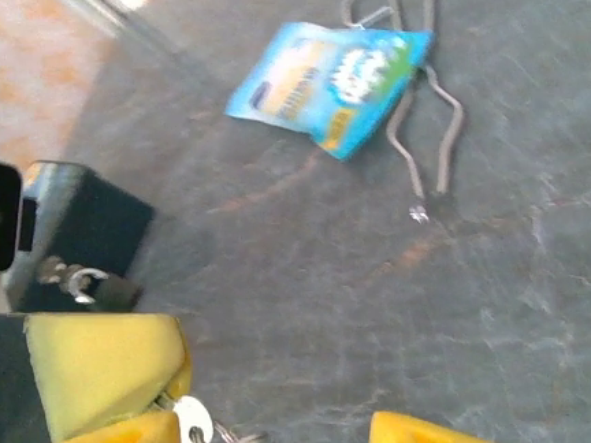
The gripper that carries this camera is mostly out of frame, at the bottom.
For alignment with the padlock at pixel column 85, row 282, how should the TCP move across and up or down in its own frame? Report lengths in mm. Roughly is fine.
left by 151, down by 146
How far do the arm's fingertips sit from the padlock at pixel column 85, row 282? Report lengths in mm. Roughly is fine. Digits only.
363
